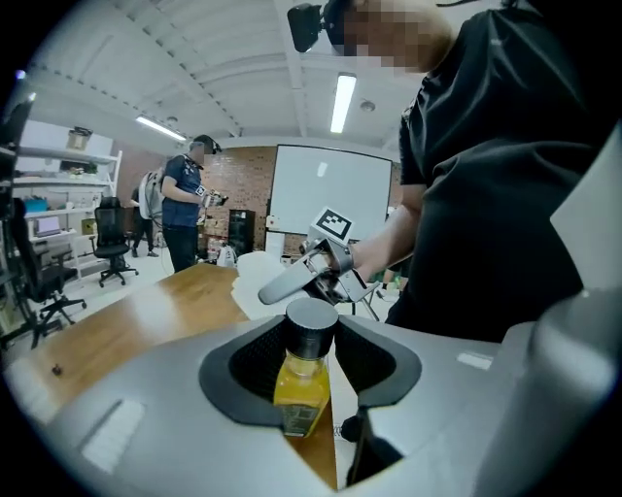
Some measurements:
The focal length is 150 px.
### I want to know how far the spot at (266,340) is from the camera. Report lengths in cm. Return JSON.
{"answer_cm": 8.2}

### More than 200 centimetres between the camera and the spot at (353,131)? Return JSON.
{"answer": true}

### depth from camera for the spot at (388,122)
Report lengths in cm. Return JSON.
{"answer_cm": 203.6}

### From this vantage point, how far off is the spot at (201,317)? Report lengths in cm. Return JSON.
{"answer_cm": 29.5}

